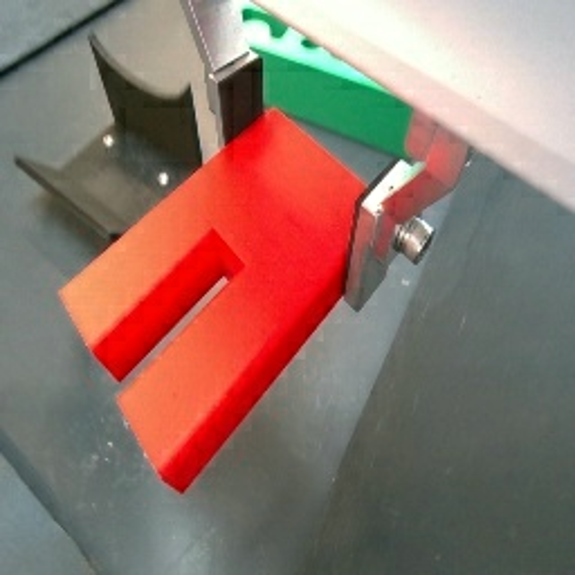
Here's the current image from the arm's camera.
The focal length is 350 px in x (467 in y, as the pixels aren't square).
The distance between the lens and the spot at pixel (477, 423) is 172 millimeters.
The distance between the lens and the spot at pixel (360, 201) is 108 millimeters.
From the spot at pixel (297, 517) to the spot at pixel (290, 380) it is 67 millimeters.
